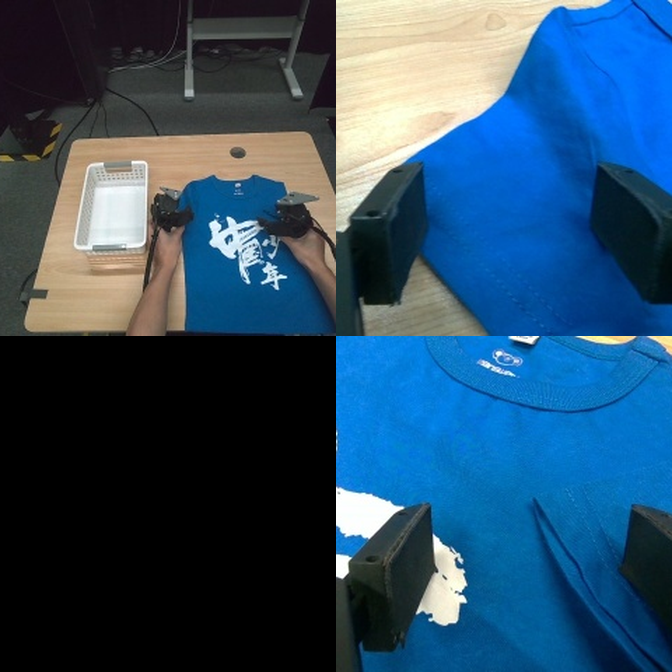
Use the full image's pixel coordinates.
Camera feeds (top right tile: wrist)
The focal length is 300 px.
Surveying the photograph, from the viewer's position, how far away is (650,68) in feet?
0.506

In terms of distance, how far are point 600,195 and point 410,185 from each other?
0.174 ft

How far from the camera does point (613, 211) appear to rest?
0.271 feet

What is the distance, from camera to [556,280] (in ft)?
0.285

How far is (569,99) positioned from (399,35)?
0.099 meters

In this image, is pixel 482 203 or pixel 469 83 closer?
pixel 482 203

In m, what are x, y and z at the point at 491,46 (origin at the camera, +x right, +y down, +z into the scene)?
(-0.006, -0.062, 0.156)

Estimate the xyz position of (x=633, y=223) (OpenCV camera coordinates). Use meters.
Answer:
(0.030, 0.013, 0.074)

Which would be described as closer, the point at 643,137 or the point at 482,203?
the point at 482,203

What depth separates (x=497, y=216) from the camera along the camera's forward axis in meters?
0.096

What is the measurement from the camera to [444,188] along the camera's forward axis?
9.9cm

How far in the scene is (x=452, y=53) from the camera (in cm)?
15.1

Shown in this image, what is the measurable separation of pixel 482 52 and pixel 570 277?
11.5 centimetres

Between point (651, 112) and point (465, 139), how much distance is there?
8.5 cm

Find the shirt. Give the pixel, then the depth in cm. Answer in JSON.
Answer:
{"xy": [574, 140], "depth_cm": 11.0}

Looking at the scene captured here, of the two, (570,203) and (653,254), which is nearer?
(653,254)

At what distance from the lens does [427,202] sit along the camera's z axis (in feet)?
0.318

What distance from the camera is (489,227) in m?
0.097
